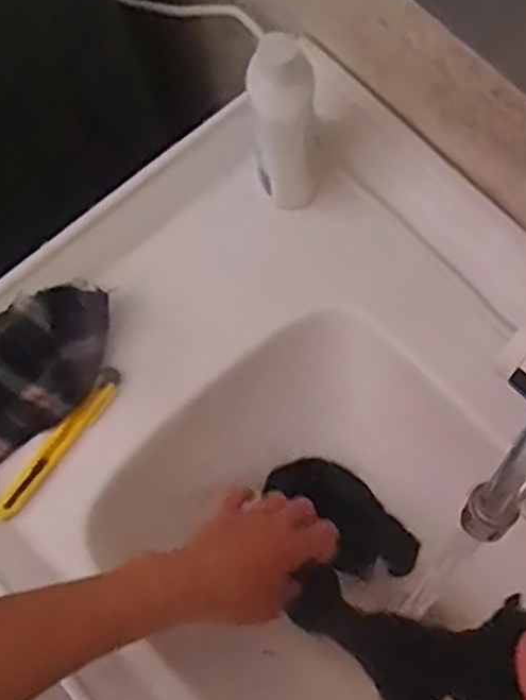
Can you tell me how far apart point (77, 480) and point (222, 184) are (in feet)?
0.88

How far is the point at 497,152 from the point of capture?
21.30 inches

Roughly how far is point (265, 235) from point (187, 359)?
0.12 meters

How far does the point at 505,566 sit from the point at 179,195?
1.310 ft

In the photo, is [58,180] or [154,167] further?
[58,180]

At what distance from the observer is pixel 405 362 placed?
0.62 metres

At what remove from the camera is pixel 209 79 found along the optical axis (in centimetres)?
85.2

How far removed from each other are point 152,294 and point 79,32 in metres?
0.27

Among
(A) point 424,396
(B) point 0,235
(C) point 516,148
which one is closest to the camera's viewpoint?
(C) point 516,148

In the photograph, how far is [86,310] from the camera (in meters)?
0.60

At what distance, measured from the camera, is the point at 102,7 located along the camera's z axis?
74.0 centimetres

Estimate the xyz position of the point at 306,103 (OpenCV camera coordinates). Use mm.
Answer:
(34, -167, 555)

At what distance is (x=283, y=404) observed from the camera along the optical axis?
625 millimetres

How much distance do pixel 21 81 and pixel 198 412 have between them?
34.1 cm

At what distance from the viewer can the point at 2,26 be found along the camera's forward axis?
2.247ft

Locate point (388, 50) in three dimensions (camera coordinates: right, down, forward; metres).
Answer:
(0.098, -0.217, 0.589)

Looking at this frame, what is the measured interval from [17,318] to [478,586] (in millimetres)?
410

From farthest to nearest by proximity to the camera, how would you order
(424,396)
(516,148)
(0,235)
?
(0,235)
(424,396)
(516,148)

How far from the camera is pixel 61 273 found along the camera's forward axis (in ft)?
2.02

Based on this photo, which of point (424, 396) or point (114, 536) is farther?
point (424, 396)

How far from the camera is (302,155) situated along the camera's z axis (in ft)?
1.94

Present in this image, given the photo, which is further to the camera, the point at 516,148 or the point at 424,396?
the point at 424,396

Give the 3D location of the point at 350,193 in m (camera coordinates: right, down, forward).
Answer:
(0.075, -0.122, 0.630)
